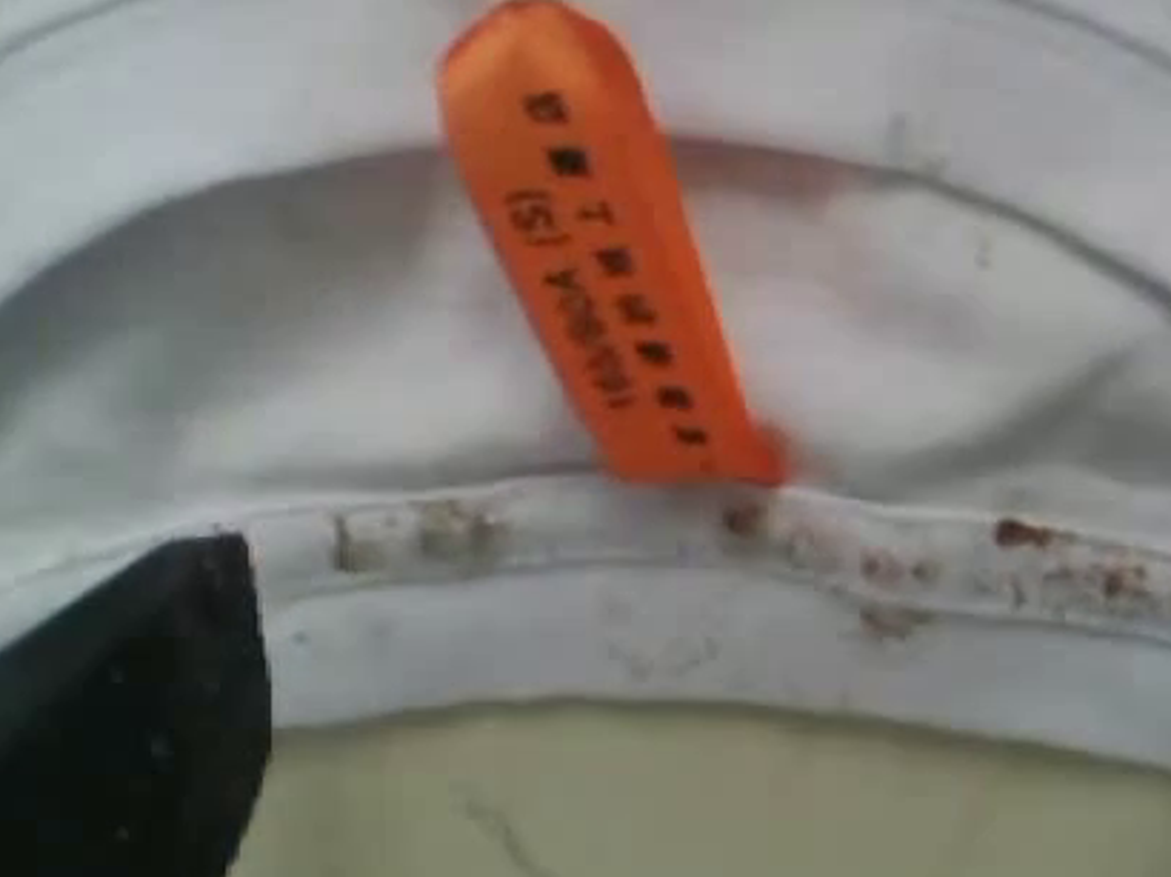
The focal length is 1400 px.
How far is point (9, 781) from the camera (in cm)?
8.4
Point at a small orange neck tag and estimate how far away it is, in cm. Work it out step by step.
Position in the image: (584, 244)
Edges: (518, 295), (685, 223)
Size in pixels = sqrt((685 - 518)^2 + (295 - 223)^2) = 182 px
Physical size ≈ 1.6 cm
Depth = focal length * physical size / size in pixels = 1400 * 1.6 / 182 = 12.3 cm
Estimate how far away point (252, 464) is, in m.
0.146
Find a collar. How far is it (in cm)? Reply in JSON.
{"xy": [798, 618], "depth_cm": 14.7}
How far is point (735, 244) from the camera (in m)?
0.134
